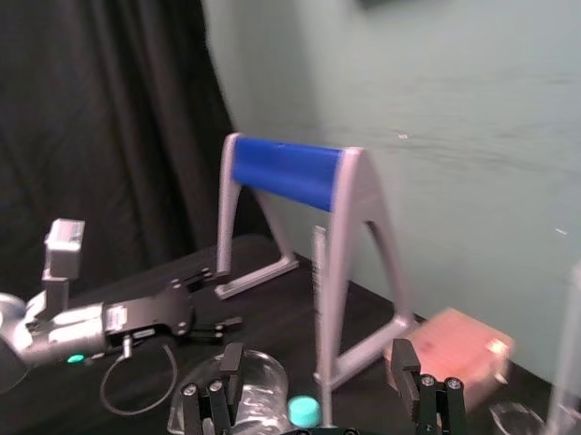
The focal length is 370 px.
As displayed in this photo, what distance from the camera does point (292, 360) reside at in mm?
493

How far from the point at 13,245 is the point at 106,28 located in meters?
0.722

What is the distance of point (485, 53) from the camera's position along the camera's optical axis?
59.3 centimetres

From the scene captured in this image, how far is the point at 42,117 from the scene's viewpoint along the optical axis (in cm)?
108.7

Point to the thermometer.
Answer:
(320, 302)

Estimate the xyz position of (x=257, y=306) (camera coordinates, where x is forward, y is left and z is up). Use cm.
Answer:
(62.3, 5.6, -15.1)

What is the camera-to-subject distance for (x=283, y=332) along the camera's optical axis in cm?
55.0

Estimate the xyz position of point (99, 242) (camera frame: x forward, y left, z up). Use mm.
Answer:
(1195, 615, -82)

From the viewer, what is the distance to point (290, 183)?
471 millimetres

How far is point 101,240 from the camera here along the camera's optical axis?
46.98 inches

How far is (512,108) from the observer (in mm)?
585

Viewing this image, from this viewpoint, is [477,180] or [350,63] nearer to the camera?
[477,180]

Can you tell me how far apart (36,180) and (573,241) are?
1.347 metres

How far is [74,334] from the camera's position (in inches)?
15.51

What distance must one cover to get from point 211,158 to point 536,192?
0.794 metres

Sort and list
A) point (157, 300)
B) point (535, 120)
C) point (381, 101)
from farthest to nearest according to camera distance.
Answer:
point (381, 101)
point (535, 120)
point (157, 300)

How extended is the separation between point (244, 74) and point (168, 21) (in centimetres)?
36.3

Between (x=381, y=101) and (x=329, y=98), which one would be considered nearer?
(x=381, y=101)
